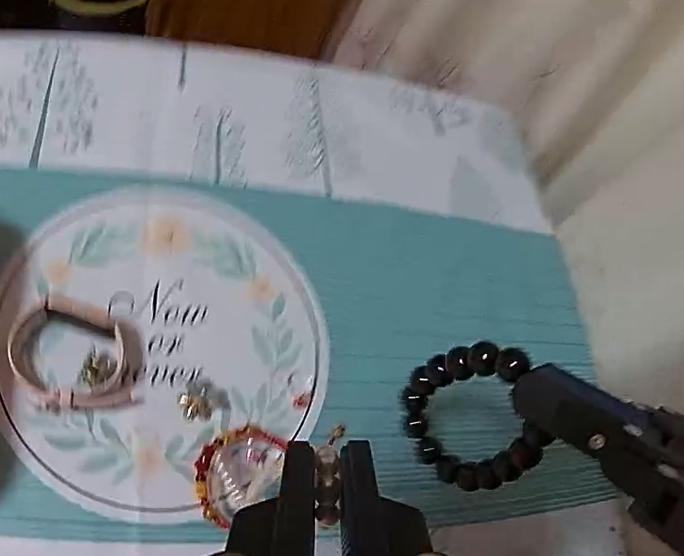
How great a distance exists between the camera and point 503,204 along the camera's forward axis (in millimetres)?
466

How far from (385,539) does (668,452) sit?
114mm

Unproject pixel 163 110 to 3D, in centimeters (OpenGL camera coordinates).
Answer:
(-12.9, 12.4, -38.0)

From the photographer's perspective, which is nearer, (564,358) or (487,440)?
(487,440)

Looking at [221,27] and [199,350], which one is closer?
[199,350]

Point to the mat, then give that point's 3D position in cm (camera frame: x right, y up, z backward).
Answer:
(455, 284), at (8.3, -0.4, -40.2)

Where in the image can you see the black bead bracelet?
(468, 417)

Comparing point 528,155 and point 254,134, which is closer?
point 254,134

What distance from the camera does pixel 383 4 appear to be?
0.797 metres

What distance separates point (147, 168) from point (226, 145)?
6.1 cm

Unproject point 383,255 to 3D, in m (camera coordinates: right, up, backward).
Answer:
(0.029, 0.016, -0.389)

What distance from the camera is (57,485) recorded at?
0.245 meters

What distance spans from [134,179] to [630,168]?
0.374 metres

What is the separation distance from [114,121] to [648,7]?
0.447 meters

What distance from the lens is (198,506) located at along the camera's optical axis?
268 millimetres

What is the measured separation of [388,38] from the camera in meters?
0.777

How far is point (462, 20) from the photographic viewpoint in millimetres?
629

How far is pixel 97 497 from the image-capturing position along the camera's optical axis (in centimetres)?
25.1

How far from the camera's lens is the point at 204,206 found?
0.355 m
